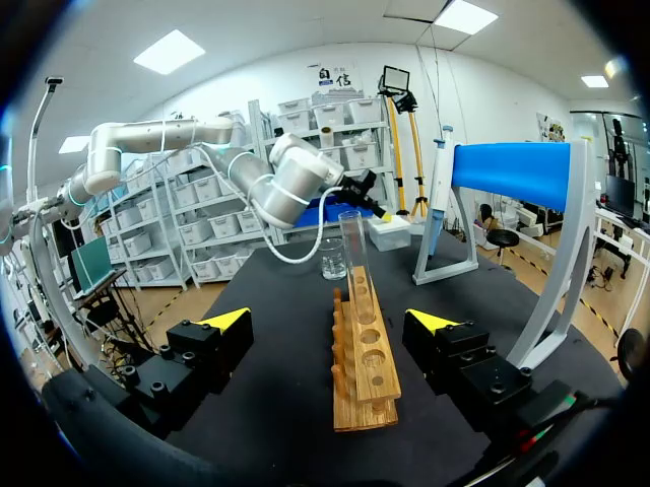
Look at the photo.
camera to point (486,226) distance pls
roughly 1.85 metres
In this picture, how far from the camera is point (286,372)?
roughly 0.26 metres
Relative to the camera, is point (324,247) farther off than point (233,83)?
nope
